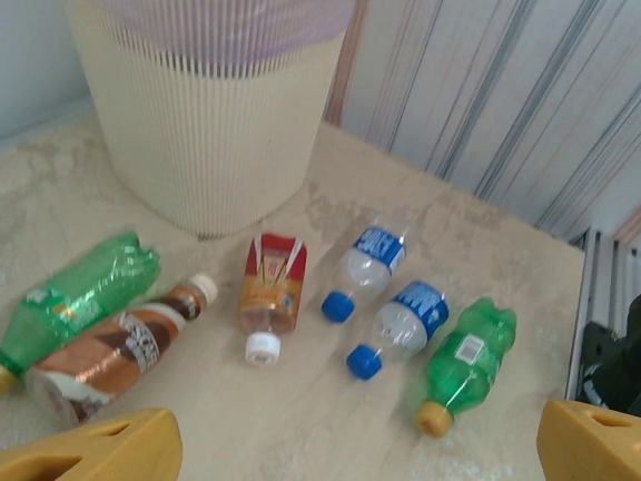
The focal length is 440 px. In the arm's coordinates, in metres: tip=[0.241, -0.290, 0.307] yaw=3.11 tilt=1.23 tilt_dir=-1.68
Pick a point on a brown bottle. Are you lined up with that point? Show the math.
Brown bottle: at (106, 354)
Where the gripper would land if lowered straight down: below the image
Error right in the image ~ -0.140 m
Error up in the image ~ 0.133 m
Image right, in the arm's axes = (cos(yaw), sin(yaw)) = (cos(3.11), sin(3.11)) = (-1.000, 0.032)
Image up, in the arm's axes = (-sin(yaw), cos(yaw)) = (-0.032, -1.000)
Move = error right * image right + error up * image up = -0.140 * (-1.000, 0.032) + 0.133 * (-0.032, -1.000) = (0.136, -0.137) m
New position = tip + move = (0.241, -0.290) + (0.136, -0.137) = (0.377, -0.427) m
Distance to move = sqrt(0.136**2 + (-0.137)**2) = 0.193 m
Lined up (within 0.02 m)? 0.193 >= 0.02, so no
